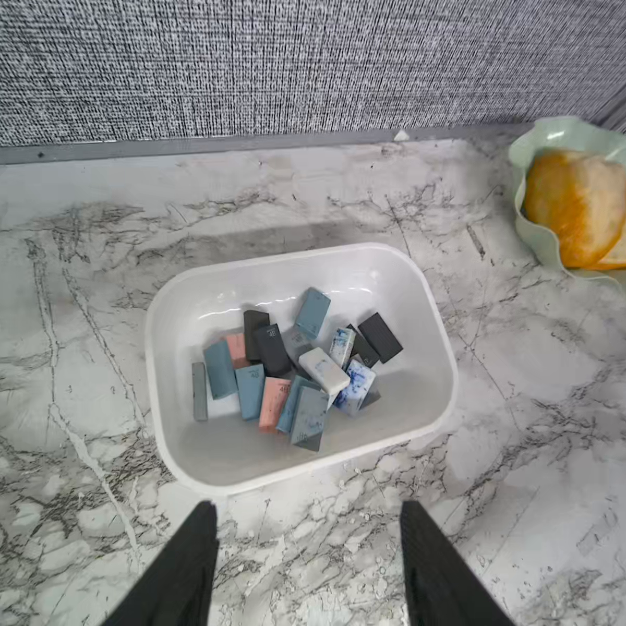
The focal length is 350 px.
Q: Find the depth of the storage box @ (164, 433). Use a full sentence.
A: Measured from the camera, the storage box @ (164, 433) is 240mm away.
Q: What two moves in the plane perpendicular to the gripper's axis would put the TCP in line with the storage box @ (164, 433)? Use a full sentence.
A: The in-plane displacement from the gripper axis to the storage box @ (164, 433) amounts to 94mm to the left and 86mm down.
